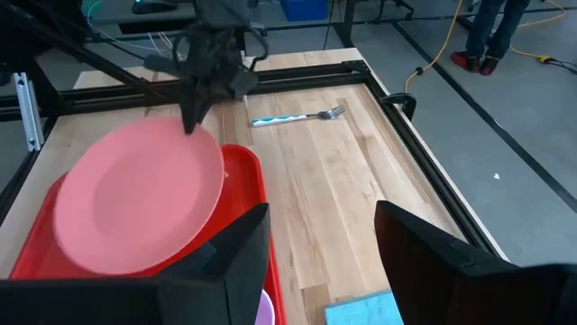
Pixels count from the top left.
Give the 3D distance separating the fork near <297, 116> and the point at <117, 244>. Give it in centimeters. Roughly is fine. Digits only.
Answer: 42
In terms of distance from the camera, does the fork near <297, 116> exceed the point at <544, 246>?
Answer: No
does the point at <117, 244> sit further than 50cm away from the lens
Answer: No
